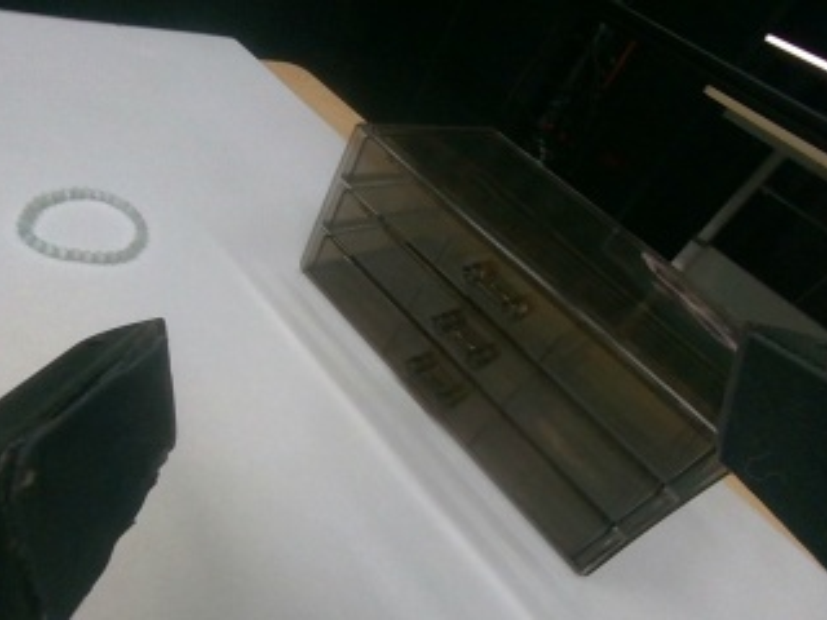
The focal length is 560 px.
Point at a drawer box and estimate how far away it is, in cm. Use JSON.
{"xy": [549, 339], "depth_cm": 25.3}
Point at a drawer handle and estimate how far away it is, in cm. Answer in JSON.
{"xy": [481, 275], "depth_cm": 26.8}
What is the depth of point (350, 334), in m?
0.333
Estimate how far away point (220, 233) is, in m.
0.354
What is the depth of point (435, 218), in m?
0.280
